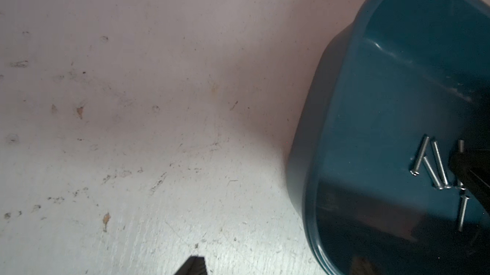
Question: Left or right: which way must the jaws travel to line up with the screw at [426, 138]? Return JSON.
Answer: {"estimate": "right"}

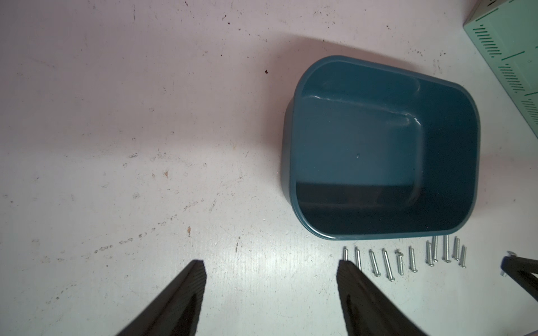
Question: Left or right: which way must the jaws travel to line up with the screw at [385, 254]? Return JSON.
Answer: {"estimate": "right"}

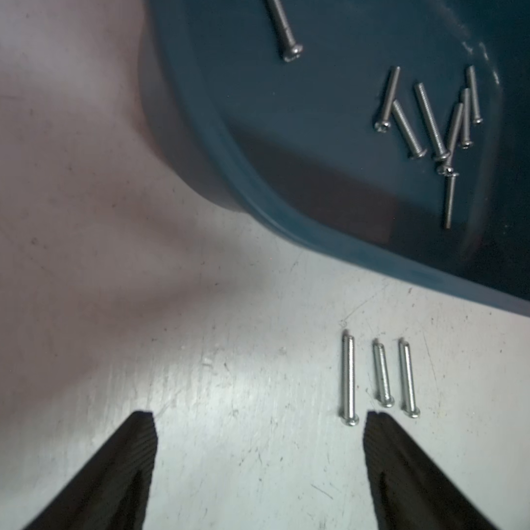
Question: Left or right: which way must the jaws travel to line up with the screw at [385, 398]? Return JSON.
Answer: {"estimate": "right"}

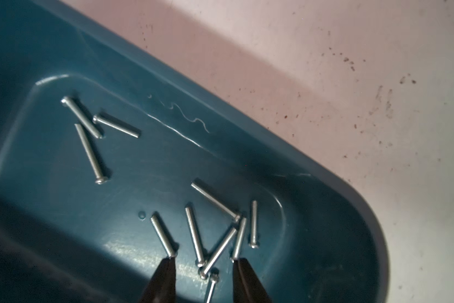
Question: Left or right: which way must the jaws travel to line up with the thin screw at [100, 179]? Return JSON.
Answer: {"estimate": "left"}

